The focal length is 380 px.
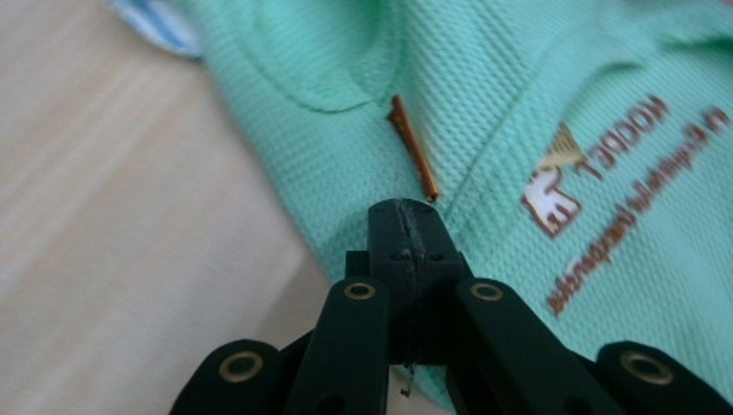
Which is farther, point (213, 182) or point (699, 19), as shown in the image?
point (699, 19)

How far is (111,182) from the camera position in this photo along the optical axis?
4.54 inches

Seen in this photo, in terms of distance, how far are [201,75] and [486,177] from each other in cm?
10.0

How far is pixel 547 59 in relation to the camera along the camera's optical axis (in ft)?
0.348

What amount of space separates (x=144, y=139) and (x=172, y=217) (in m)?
0.028

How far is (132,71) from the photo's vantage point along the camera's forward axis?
0.414 feet

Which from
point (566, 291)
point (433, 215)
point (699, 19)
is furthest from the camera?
point (699, 19)

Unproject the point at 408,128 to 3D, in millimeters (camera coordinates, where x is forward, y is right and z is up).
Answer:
(108, 12, 23)

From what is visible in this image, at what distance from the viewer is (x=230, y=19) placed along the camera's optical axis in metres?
0.128

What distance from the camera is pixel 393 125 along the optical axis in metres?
0.116

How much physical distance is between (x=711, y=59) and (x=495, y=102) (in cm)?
11.1

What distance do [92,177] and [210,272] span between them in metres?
0.049

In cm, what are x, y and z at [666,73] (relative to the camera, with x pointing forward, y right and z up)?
(13.9, 11.2, 5.0)

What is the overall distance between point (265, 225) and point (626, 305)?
0.373 ft

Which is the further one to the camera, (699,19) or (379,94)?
(699,19)

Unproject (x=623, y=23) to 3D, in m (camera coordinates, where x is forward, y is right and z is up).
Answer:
(0.144, 0.099, 0.071)

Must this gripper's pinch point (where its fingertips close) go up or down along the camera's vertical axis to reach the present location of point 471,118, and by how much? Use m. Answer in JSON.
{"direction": "up", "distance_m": 0.031}

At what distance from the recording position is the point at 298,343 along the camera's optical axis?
66 millimetres

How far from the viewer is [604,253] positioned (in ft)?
0.388

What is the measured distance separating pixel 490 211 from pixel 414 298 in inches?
1.33

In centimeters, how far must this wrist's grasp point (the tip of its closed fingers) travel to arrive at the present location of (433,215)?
2.4

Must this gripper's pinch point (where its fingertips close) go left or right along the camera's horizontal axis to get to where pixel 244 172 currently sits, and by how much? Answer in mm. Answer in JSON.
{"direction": "left", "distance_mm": 48}

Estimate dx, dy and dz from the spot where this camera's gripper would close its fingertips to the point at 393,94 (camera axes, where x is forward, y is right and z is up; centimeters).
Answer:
(1.0, -0.1, 4.5)

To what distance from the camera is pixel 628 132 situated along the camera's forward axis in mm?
131

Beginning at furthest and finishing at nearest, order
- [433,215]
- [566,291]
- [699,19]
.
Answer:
[699,19]
[566,291]
[433,215]

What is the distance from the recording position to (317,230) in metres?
0.101
